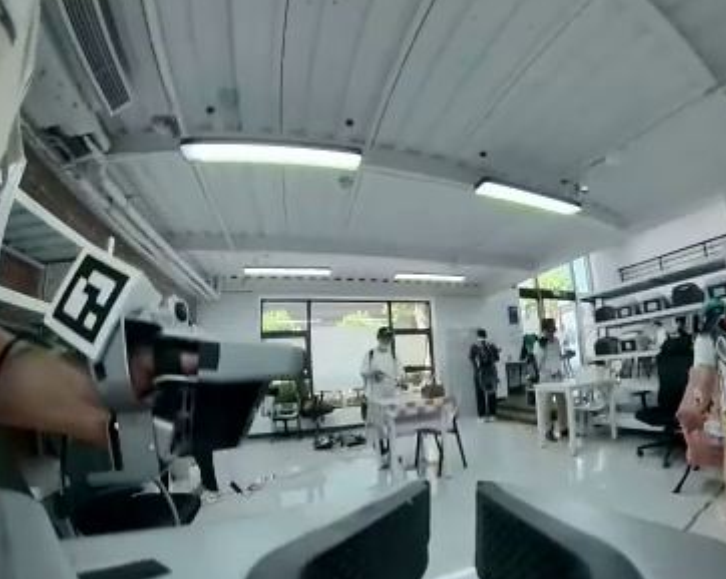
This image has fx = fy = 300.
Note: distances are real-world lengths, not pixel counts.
- The point at (698, 289) is how far from the point at (247, 447)?
- About 638 centimetres, straight-line.
- What depth would a depth sensor at the camera report for the point at (444, 517)?
- The depth is 173 centimetres.
- For the point at (247, 447) and the point at (566, 179), how much farther from the camera is the first?
- Close to 188 centimetres.
- I need to know if the point at (424, 213) is closer than 220 centimetres to the camera. Return a boolean.
- False
- Which is nearer to us in this shot, the point at (698, 289) or the point at (624, 225)?
- It looks like the point at (698, 289) is nearer.
